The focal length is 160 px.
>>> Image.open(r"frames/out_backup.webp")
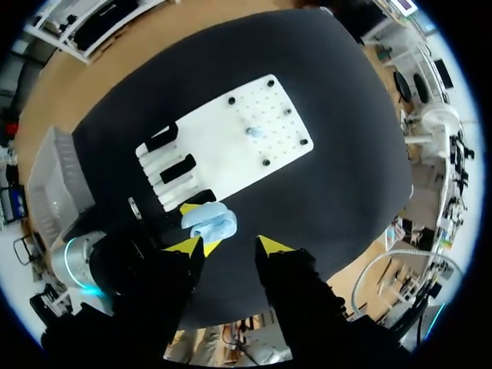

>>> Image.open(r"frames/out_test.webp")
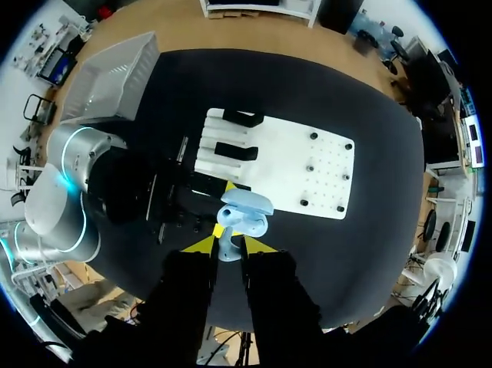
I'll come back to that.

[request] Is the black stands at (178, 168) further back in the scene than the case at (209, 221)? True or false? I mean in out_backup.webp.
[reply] True
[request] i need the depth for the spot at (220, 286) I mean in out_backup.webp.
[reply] Roughly 30.5 cm
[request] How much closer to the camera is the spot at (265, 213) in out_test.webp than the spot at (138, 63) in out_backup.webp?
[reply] 9.6 cm
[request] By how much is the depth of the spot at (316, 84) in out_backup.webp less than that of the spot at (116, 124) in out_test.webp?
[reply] 4.1 cm
